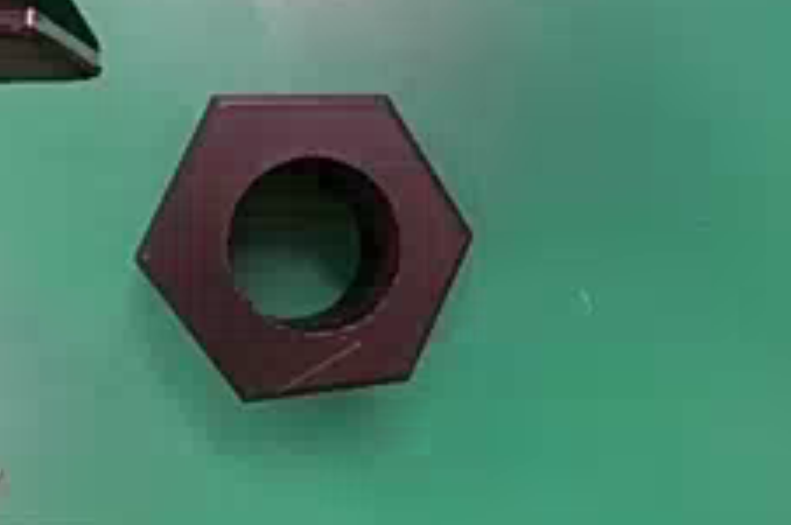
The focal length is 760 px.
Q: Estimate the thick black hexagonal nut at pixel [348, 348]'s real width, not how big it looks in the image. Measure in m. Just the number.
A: 0.084
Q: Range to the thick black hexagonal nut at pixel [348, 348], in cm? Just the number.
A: 22.5
